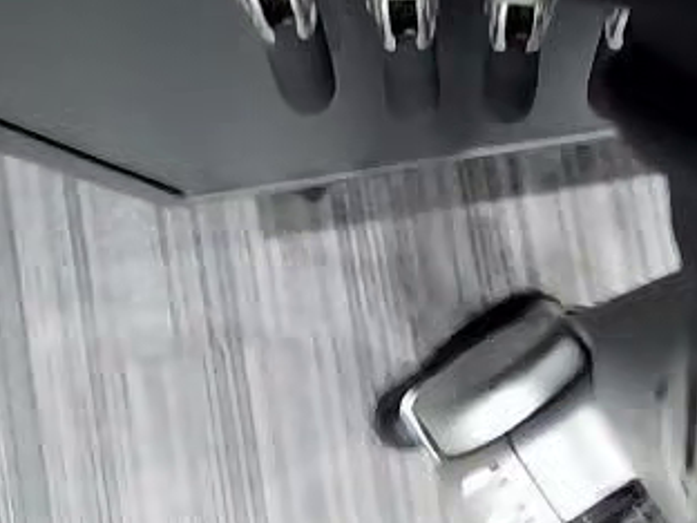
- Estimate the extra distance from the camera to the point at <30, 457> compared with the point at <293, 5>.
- around 529mm
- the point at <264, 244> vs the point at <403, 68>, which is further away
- the point at <264, 244>
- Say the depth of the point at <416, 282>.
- around 625mm
